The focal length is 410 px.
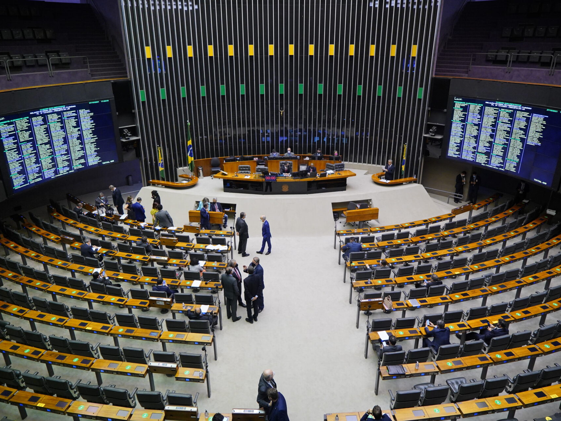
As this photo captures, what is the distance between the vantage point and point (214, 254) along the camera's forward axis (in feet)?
36.0

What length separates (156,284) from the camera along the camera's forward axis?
9.52m

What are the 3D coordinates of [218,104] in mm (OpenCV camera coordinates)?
(-2792, -4732, 18305)

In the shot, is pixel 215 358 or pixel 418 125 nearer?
pixel 215 358

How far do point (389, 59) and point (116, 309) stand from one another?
14.4 m

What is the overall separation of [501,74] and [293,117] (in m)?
8.56

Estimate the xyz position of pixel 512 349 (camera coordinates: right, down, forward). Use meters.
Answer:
(4.30, 2.56, 7.48)

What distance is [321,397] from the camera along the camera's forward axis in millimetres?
7241

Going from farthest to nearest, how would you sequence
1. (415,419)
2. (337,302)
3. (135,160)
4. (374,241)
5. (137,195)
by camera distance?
1. (135,160)
2. (137,195)
3. (374,241)
4. (337,302)
5. (415,419)

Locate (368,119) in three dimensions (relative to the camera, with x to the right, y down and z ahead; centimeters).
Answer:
(399, -413, 1840)

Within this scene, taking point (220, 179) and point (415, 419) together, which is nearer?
point (415, 419)

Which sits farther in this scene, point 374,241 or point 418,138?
point 418,138

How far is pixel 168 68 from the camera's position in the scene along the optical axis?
16986 mm

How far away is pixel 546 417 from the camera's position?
603 centimetres

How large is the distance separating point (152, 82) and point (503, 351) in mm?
15344

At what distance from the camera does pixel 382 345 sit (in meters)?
7.42

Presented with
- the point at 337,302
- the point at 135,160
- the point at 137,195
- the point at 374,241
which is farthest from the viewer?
the point at 135,160

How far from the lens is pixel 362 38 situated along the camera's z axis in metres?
17.5

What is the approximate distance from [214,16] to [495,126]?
1188 centimetres

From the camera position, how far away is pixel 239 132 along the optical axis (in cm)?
1895

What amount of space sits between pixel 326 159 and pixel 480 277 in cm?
989

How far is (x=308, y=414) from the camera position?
690 cm

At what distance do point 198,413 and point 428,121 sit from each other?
14.6 m
